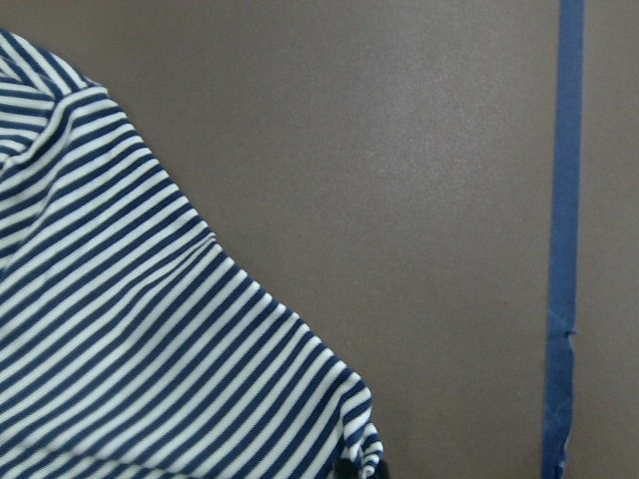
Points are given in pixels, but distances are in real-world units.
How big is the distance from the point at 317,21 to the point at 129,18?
8.0 centimetres

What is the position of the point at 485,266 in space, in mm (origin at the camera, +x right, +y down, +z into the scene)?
(62, 11, 175)

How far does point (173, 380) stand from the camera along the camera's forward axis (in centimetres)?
16.1

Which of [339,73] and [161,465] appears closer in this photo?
[161,465]

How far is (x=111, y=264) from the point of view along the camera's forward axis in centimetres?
16.8

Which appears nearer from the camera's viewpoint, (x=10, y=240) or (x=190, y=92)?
(x=10, y=240)

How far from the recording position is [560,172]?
0.18m

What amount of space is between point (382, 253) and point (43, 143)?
0.442 ft

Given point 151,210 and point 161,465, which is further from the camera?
point 151,210

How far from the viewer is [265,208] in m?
0.18

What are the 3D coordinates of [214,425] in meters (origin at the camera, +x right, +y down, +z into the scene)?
(-0.036, 0.064, 0.157)

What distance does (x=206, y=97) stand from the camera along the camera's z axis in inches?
7.41

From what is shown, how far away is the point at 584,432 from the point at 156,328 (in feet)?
0.51

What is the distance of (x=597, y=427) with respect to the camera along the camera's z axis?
16.4 cm

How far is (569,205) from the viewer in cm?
18.0

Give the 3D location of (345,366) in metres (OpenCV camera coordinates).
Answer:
(0.009, 0.045, 0.162)

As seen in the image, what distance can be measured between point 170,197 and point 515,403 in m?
0.15

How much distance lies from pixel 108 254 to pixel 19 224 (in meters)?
0.04

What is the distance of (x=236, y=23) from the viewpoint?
0.20 metres

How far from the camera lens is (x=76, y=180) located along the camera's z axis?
0.17 meters

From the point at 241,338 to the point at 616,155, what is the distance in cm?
16.3
